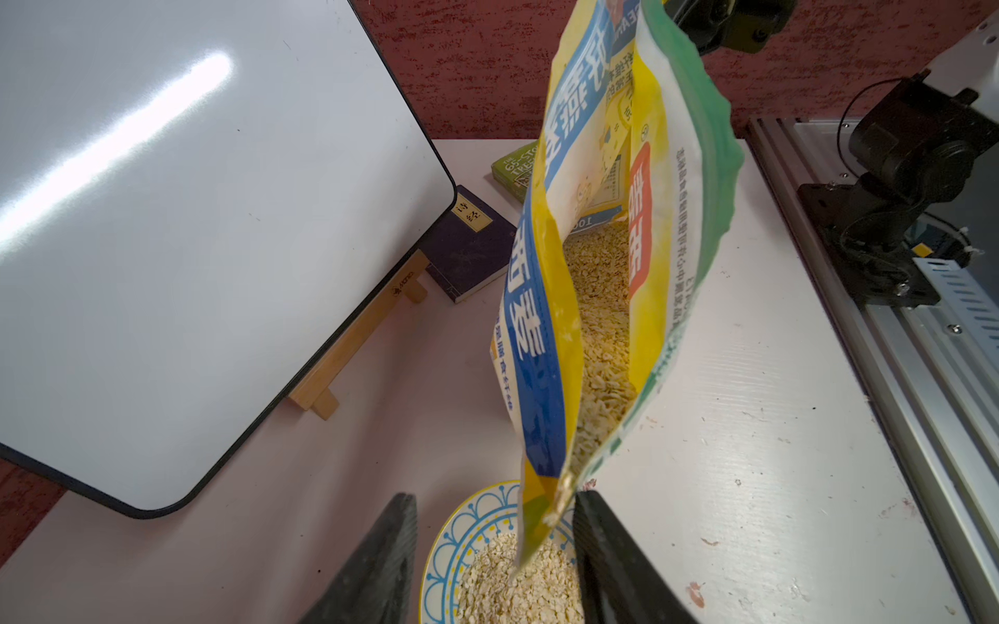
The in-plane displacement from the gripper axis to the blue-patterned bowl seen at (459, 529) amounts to 25 millimetres to the left and 141 millimetres down.
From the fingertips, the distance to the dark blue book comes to 407 millimetres.
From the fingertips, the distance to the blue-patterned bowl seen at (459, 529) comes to 166 millimetres.
